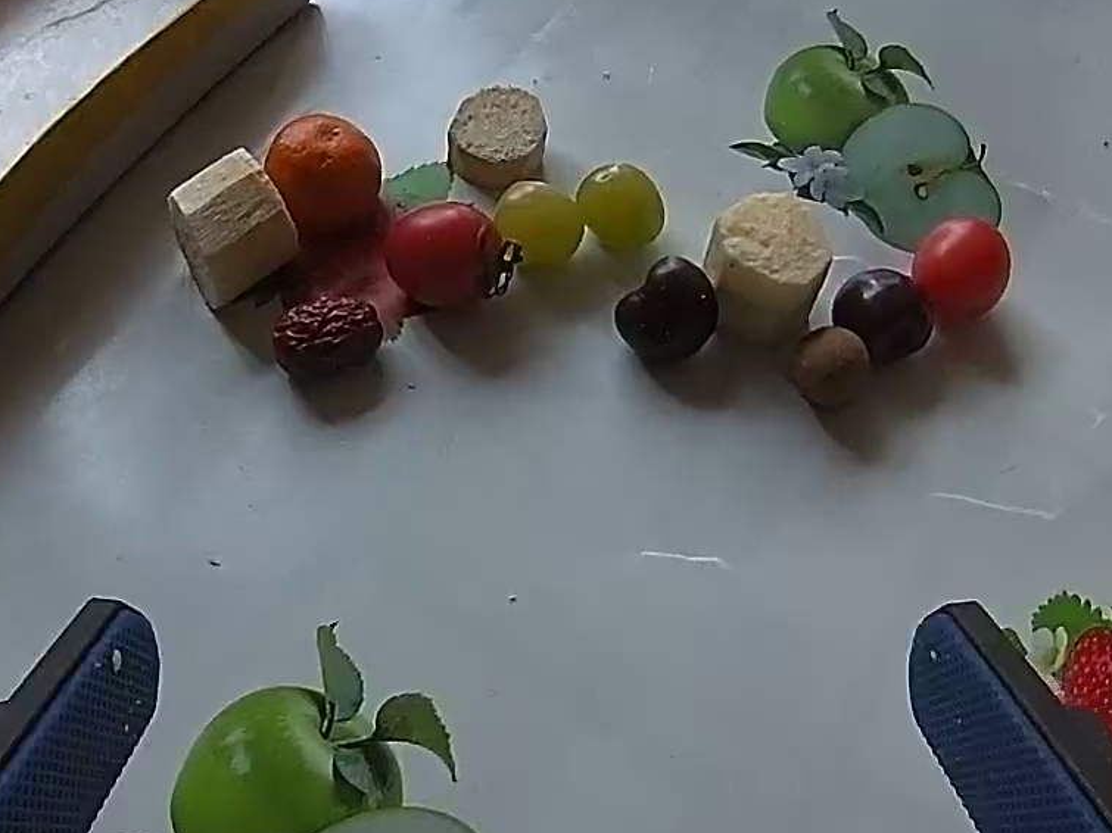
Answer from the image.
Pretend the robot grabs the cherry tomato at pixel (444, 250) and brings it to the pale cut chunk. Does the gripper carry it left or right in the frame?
left
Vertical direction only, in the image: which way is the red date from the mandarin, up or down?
down
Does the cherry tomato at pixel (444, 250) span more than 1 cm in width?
Yes.
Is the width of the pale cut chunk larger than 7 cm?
No.
